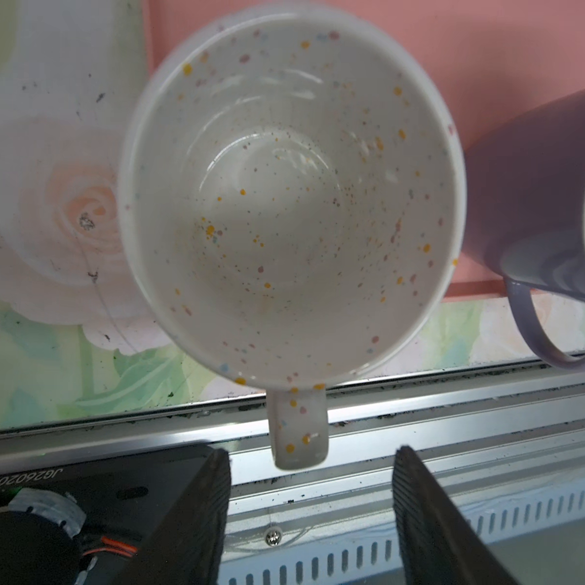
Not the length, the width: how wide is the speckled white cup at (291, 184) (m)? 0.088m
